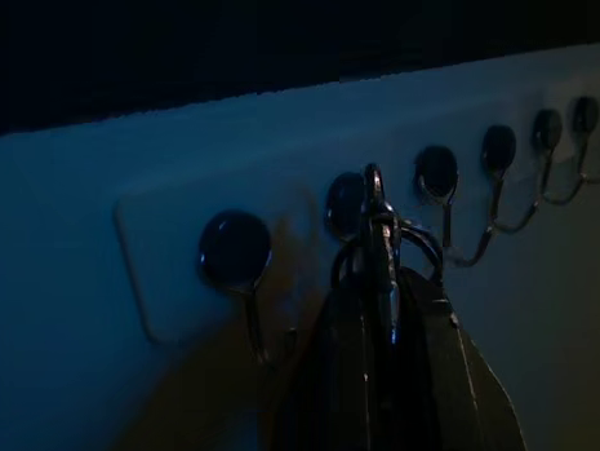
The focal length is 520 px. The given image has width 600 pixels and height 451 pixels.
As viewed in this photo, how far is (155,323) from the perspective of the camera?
123 mm

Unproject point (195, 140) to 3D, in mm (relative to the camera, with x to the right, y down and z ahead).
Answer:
(-25, -20, 124)

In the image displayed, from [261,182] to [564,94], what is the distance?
18.6cm

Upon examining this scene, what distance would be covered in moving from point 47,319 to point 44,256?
0.013 metres

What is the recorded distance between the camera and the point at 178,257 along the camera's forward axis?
4.87 inches

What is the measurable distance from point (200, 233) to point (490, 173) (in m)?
0.136

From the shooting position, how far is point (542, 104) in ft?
0.764

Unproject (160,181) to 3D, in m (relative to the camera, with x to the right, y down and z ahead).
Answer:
(-0.031, -0.010, 0.119)

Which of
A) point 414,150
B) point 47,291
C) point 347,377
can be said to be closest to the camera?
point 347,377

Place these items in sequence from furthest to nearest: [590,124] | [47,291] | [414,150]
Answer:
[590,124] → [414,150] → [47,291]

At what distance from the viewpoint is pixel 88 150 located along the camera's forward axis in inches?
4.34

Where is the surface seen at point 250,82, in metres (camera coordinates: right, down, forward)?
(-0.012, -0.037, 0.134)

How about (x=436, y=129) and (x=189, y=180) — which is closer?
(x=189, y=180)

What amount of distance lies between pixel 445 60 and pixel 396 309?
12.7 centimetres

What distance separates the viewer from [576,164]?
264 mm

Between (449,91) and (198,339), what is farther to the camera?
(449,91)

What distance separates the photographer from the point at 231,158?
0.130 metres

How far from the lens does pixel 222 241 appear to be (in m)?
0.129

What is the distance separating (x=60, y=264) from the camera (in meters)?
0.109

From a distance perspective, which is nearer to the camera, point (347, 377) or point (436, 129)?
point (347, 377)

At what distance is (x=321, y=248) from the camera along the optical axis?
15.3cm

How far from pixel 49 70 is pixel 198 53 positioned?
0.109 feet
